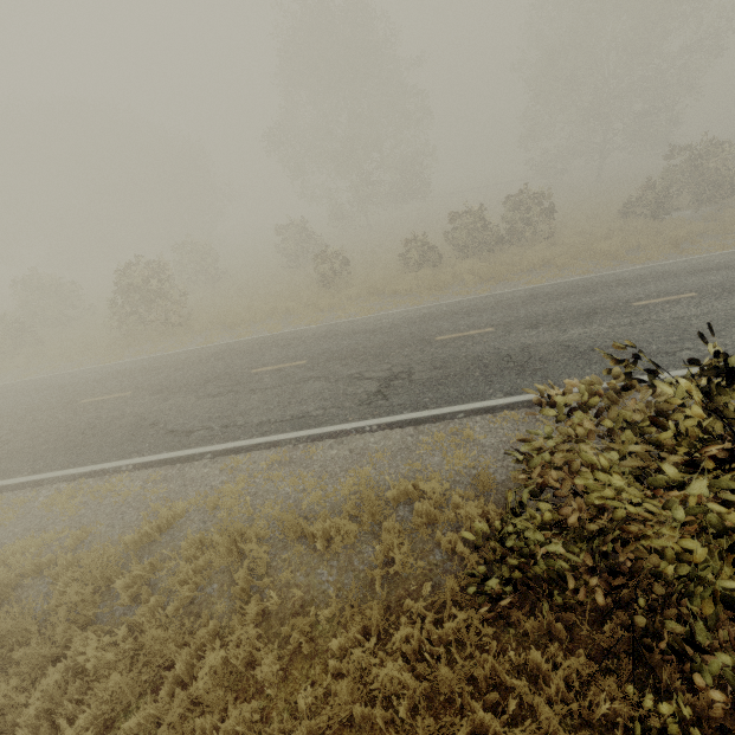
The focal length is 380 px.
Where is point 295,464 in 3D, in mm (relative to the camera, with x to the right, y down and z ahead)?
(-1528, 2060, 8007)

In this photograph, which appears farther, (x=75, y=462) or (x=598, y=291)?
(x=598, y=291)

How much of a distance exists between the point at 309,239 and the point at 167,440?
62.9ft

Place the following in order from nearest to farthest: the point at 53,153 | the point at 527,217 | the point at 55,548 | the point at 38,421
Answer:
the point at 55,548, the point at 38,421, the point at 527,217, the point at 53,153

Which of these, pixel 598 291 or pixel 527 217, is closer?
pixel 598 291

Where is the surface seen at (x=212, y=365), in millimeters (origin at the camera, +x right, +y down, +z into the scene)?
(-5384, -80, 13159)

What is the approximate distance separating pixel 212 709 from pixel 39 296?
1047 inches

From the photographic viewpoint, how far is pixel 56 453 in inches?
387

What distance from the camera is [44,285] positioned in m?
23.2

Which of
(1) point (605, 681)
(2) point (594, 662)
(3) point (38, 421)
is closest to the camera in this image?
(1) point (605, 681)

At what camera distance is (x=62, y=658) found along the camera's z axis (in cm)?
510

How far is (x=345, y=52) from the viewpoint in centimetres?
2856

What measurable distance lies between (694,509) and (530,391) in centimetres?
191

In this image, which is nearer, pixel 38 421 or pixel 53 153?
pixel 38 421

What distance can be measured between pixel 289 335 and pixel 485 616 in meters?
11.8

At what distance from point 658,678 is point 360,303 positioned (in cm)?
1483

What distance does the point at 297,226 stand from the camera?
2587cm

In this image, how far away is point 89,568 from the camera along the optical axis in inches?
236

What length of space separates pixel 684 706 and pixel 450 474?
3773mm
